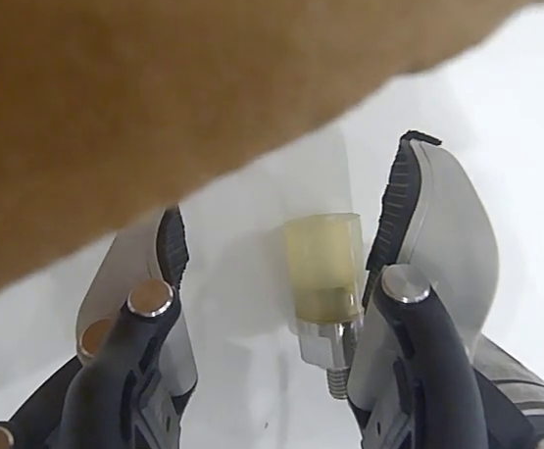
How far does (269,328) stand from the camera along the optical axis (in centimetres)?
17.6

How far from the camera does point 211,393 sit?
0.179m

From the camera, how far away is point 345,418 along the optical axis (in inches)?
7.15

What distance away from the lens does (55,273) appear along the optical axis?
6.71 inches

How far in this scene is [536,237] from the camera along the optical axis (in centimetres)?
17.2

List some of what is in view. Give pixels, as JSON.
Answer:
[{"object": "metal stud", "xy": [322, 282]}]

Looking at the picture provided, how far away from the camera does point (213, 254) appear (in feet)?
0.561

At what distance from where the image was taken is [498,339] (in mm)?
179

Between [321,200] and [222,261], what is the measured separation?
1.59 inches

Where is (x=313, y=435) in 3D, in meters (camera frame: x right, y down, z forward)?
(0.015, 0.076, 0.183)

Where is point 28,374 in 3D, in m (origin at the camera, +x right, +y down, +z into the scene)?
(-0.085, 0.054, 0.176)

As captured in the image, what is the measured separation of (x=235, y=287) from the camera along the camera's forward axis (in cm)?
17.3
